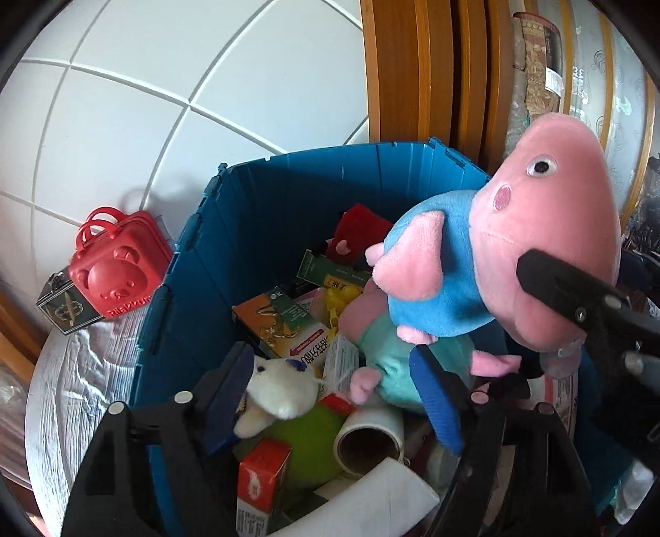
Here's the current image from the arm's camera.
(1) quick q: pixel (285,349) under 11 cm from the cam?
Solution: No.
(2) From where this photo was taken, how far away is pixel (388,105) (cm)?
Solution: 45.4 cm.
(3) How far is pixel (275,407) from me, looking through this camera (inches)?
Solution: 5.0 in.
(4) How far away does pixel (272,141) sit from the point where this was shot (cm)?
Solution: 52.6 cm.
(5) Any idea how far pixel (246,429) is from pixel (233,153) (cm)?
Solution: 57.0 cm.
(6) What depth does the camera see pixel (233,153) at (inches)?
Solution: 20.1 in.
